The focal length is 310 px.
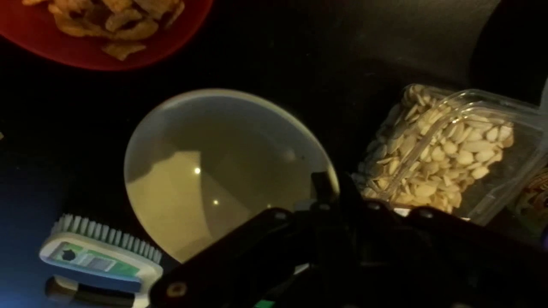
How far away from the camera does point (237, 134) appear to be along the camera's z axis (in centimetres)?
17.9

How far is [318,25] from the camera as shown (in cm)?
22.7

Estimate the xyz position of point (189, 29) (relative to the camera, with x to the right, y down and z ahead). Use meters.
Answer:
(-0.048, -0.070, 0.173)

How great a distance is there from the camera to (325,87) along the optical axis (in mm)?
259

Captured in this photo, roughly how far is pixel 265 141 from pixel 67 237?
209mm

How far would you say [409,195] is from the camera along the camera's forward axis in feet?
0.867

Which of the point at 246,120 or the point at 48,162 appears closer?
the point at 246,120

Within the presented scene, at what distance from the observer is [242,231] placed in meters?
0.109

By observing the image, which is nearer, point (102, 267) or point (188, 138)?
point (188, 138)

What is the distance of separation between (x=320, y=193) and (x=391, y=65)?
0.545 feet

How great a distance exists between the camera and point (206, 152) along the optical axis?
0.617 ft

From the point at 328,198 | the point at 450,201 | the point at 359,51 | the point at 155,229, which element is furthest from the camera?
the point at 450,201

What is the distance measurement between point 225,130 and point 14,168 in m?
0.192

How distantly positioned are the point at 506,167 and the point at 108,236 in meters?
0.368

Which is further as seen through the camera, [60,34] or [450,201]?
[450,201]

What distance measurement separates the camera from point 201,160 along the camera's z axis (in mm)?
192

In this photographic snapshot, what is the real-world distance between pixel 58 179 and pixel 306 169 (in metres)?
0.217

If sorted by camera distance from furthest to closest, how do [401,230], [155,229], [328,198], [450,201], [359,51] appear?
[450,201] → [359,51] → [155,229] → [328,198] → [401,230]

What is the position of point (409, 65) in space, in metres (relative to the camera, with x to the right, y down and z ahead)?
(0.111, -0.076, 0.263)

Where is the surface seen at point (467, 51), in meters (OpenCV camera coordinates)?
(0.162, -0.088, 0.266)

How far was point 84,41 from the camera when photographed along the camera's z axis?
179 mm

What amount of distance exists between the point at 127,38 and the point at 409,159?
8.33 inches

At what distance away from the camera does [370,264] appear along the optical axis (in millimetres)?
97
